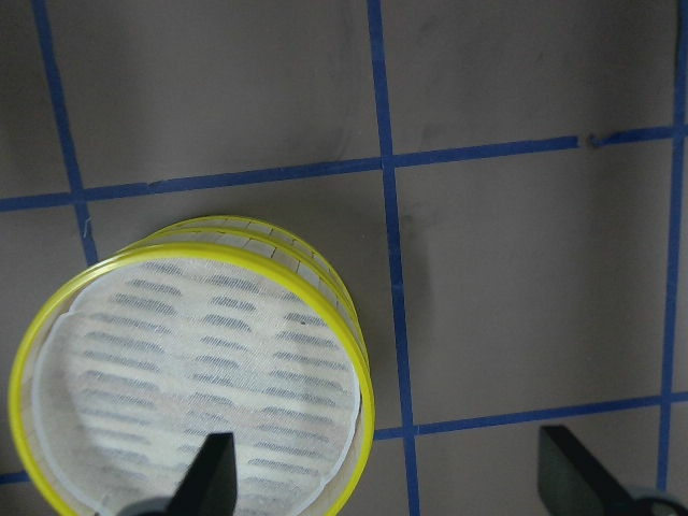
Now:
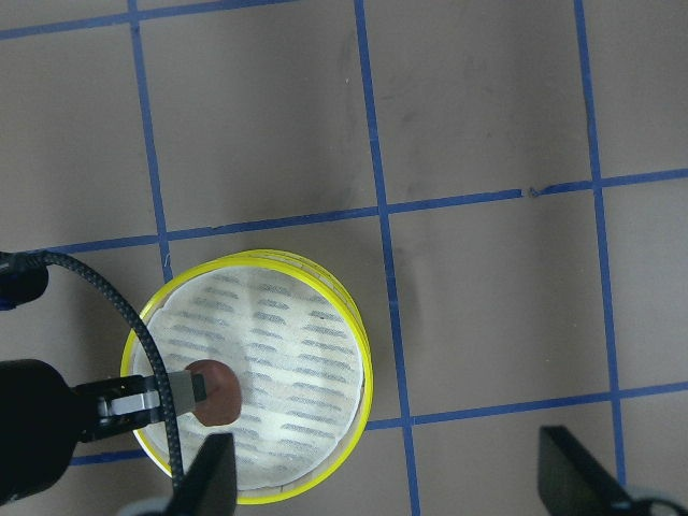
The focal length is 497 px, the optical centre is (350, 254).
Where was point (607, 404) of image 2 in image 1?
[656, 409]
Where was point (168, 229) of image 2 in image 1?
[85, 185]
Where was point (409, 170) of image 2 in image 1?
[425, 105]
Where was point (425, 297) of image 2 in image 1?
[439, 279]
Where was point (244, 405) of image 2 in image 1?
[195, 437]
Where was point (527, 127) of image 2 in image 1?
[593, 47]
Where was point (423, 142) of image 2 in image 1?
[447, 65]
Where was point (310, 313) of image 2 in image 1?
[285, 316]
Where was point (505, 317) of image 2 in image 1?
[541, 306]
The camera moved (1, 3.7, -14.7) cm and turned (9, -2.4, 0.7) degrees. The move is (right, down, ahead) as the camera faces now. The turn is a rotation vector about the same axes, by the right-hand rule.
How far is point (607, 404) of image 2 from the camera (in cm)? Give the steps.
Same point in image 1: (656, 409)
Lens distortion: small
Corrected for the turn = (656, 409) rotated by (-9, 2.4, -0.7) degrees = (710, 502)
Disparity in x = 710 - 607 = 103 px
Pixels from centre = 710 - 350 = 360 px
Depth = (focal length * move right - pixels from centre * move ahead) / disparity = (497 * 1 - 360 * (-14.7)) / 103 = (497 - (-5292)) / 103 = 5789 / 103 = 56.2 cm
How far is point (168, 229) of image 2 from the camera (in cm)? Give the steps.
Same point in image 1: (85, 185)
Lens distortion: small
Corrected for the turn = (85, 185) rotated by (-9, 2.4, -0.7) degrees = (113, 267)
Disparity in x = 113 - 168 = -55 px
Pixels from centre = 113 - 350 = -237 px
Depth = (focal length * move right - pixels from centre * move ahead) / disparity = (497 * 1 - (-237) * (-14.7)) / (-55) = (497 - 3483.9) / (-55) = -2986.9 / (-55) = 54.3 cm
